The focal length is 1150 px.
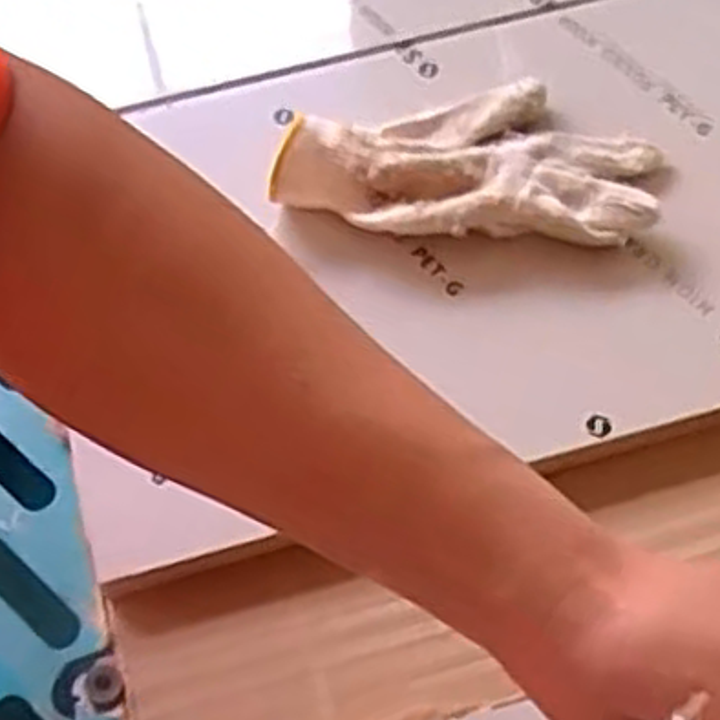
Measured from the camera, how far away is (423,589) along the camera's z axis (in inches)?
13.16

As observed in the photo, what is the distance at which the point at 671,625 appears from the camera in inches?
11.88

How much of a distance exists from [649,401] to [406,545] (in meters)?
0.271

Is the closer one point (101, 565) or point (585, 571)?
point (585, 571)

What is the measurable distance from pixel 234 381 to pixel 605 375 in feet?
0.957

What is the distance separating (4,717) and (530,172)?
383 mm

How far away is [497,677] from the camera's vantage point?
50.4cm

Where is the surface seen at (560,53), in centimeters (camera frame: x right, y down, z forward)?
(12.1, -18.4, 70.8)

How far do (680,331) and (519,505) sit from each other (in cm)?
29.7

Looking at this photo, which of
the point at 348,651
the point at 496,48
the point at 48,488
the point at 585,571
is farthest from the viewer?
the point at 496,48

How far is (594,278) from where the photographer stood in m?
0.617

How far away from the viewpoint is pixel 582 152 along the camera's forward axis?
2.123 ft

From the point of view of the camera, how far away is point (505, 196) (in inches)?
23.94

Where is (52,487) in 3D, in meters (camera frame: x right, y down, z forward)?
(-0.159, 0.066, 0.589)

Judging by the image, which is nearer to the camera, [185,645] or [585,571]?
[585,571]

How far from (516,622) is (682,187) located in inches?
15.52

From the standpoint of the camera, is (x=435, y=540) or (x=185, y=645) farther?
(x=185, y=645)

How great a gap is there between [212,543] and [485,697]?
0.143 m

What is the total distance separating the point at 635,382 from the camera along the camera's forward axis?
1.868 feet

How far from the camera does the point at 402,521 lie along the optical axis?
0.322m

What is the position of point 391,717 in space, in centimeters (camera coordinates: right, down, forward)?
(1.4, 16.1, 50.5)

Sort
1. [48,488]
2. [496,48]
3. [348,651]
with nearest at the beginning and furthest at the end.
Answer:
1. [348,651]
2. [48,488]
3. [496,48]

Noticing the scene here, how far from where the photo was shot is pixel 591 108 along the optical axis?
687mm
